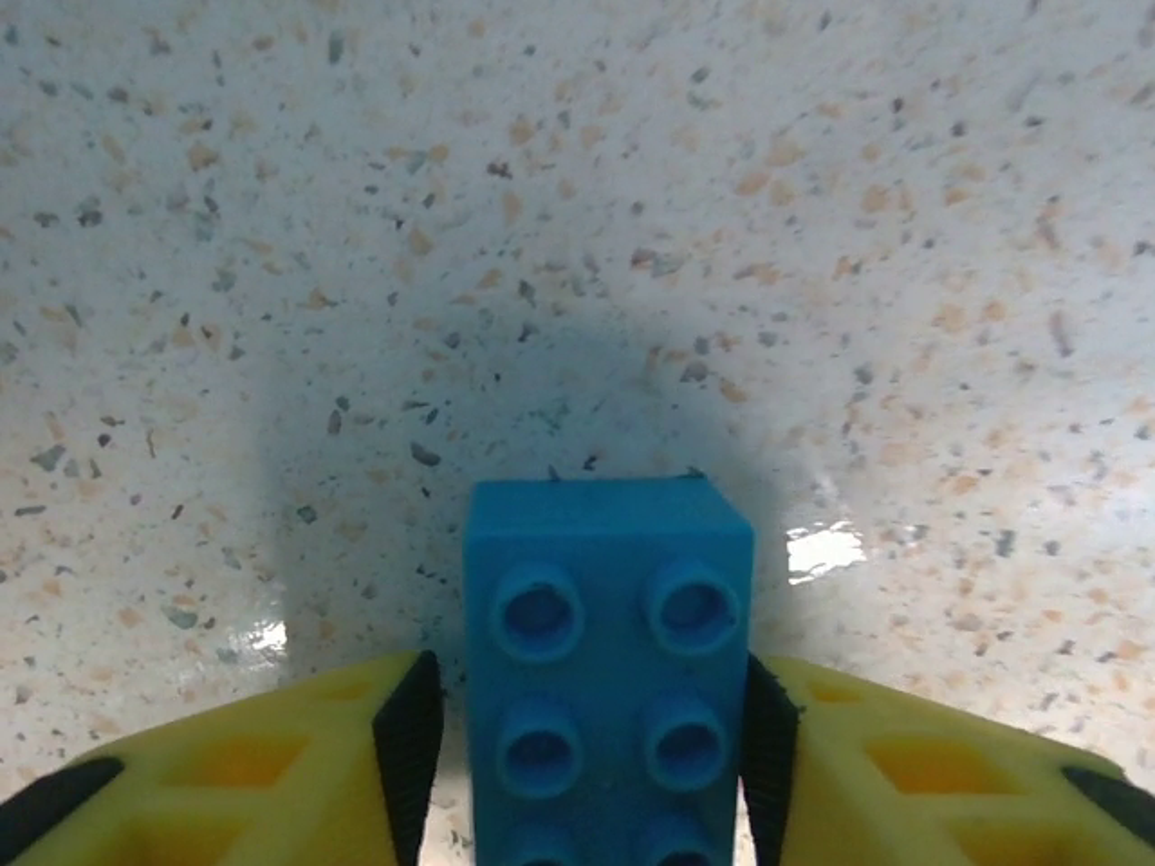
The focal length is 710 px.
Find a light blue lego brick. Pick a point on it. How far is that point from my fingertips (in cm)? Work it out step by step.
Where the fingertips would meet: pixel (586, 690), depth ~ 9.3 cm
Light blue lego brick: pixel (607, 587), depth ~ 7.5 cm
Ahead = object depth - fingertip depth = 7.5 - 9.3 = -1.8 cm
Right of the fingertips ~ 0.2 cm
Down from the fingertips ~ -1.8 cm
Total distance = sqrt(ahead**2 + right**2 + down**2) = sqrt((-1.8)**2 + 0.2**2 + (-1.8)**2) = 2.6 cm
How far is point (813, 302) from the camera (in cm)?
9.0
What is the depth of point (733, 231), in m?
0.087
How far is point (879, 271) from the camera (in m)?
0.090
